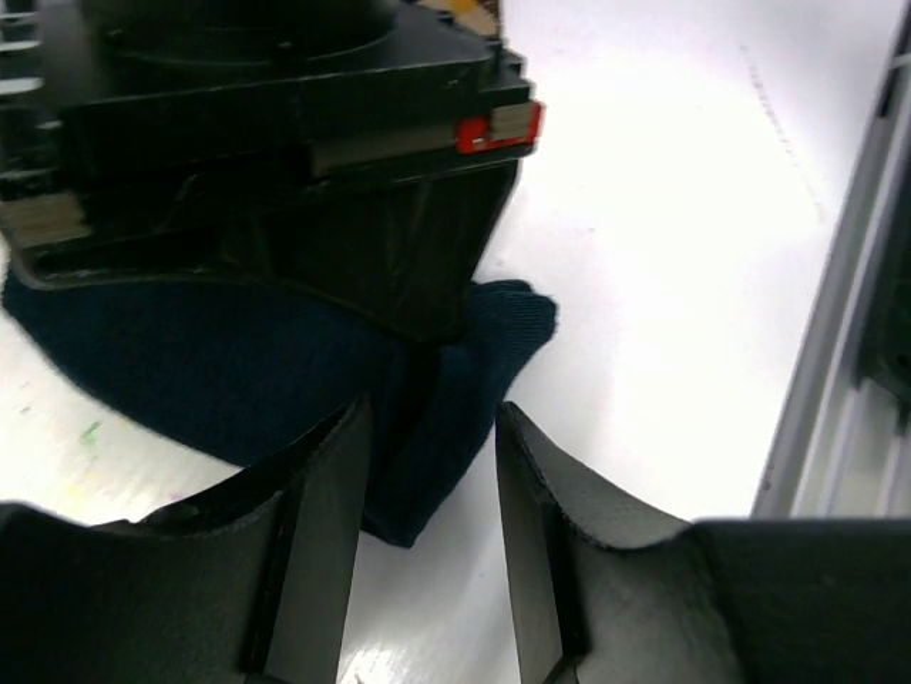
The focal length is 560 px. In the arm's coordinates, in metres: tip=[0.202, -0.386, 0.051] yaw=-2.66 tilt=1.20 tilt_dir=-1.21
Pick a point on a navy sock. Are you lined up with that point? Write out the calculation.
Navy sock: at (214, 371)
Where the gripper would land, going straight down: (404, 429)
Offset right in the image ≈ -0.060 m
Offset up in the image ≈ 0.014 m
Image right, in the arm's axes = (cos(yaw), sin(yaw)) = (cos(-2.66), sin(-2.66)) = (-0.886, -0.463)
Image up, in the arm's axes = (-sin(yaw), cos(yaw)) = (0.463, -0.886)
Move = offset right × image right + offset up × image up = -0.060 × (-0.886, -0.463) + 0.014 × (0.463, -0.886) = (0.060, 0.015) m
Goal = tip + move = (0.202, -0.386) + (0.060, 0.015) = (0.262, -0.371) m
Distance to move = √(0.060² + 0.015²) = 0.062 m
Lined up (within 0.02 m)? 0.062 ≥ 0.02, so no
